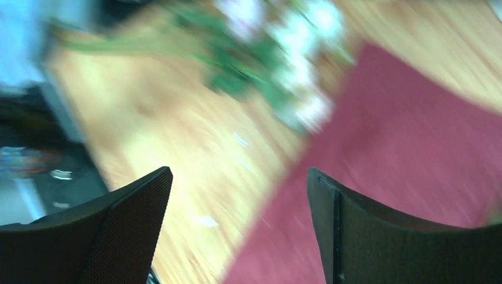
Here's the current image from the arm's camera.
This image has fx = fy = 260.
How far is it from the fingertips to the dark maroon paper near column 408, row 148 (cm)? Leave out the unit.
Answer:
26.9
